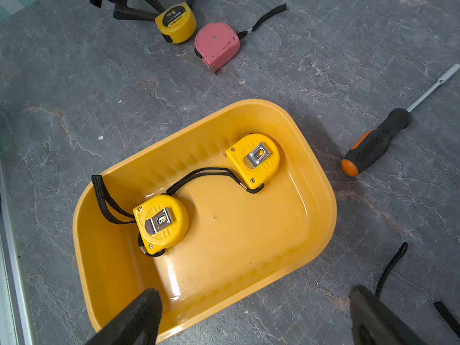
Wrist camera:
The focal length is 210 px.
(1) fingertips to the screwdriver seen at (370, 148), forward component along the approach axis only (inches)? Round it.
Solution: 6
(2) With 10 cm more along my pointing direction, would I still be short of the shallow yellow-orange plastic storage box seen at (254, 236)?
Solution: yes
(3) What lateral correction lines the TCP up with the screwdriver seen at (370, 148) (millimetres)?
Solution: right 127
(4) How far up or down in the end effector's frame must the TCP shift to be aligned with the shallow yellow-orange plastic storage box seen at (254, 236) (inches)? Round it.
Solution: down 3
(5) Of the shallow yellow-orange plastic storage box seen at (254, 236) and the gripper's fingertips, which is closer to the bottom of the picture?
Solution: the gripper's fingertips
